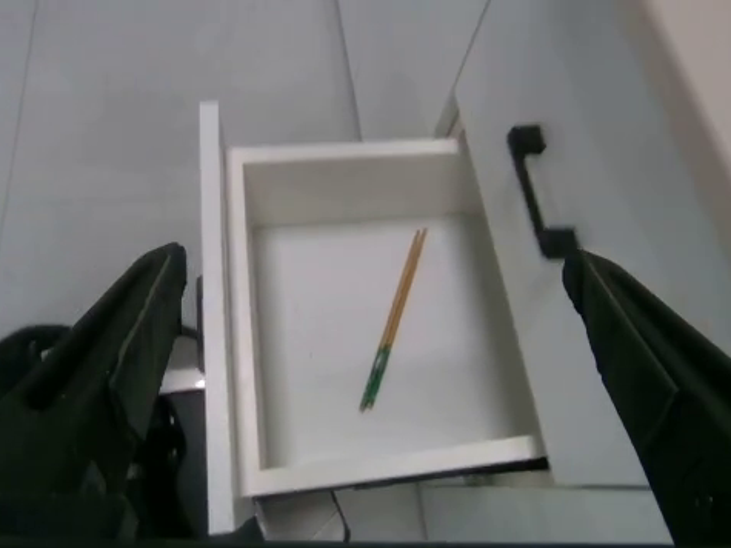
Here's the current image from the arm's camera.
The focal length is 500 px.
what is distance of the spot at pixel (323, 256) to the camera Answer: ~23.7 inches
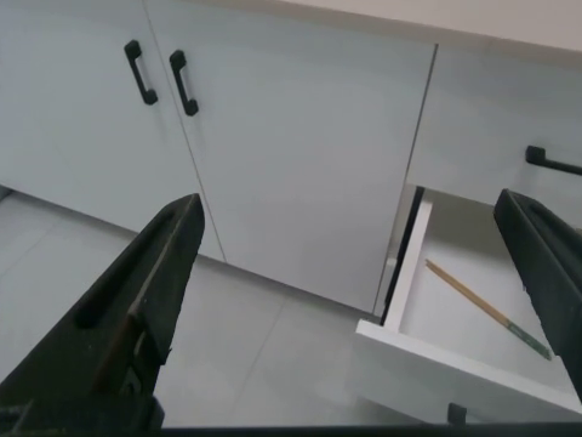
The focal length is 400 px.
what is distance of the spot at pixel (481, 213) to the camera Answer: ~29.0 inches
